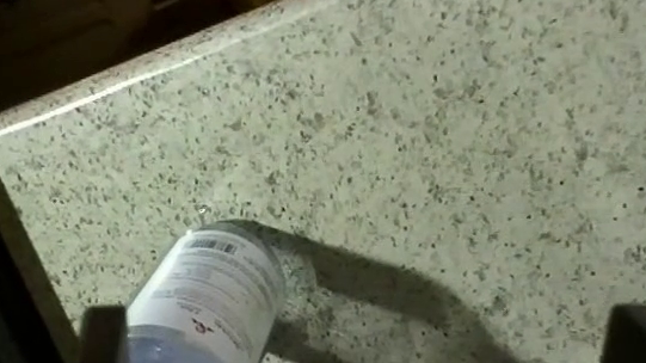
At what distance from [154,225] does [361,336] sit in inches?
5.79

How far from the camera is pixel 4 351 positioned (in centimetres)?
53.0

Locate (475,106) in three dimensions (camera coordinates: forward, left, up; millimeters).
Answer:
(501, -82, 40)

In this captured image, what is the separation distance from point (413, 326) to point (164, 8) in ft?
2.039

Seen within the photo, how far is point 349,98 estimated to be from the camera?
507 millimetres

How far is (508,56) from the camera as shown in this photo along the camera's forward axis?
49.1 centimetres

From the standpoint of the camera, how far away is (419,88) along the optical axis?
0.501 m

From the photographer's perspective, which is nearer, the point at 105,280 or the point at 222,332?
the point at 222,332

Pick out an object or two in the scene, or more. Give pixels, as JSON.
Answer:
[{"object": "water bottle", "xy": [210, 328]}]

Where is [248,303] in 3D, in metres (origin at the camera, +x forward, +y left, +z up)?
(0.451, 0.039, -0.064)

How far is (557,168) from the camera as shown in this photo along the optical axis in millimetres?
505

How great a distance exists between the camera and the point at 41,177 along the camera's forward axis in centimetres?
54.2

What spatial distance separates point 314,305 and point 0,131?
0.226 meters

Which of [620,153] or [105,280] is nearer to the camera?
[620,153]

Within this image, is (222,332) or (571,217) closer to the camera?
(222,332)

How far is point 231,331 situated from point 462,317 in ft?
0.574

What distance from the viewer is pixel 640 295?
0.522 m

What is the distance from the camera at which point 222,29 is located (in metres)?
0.509
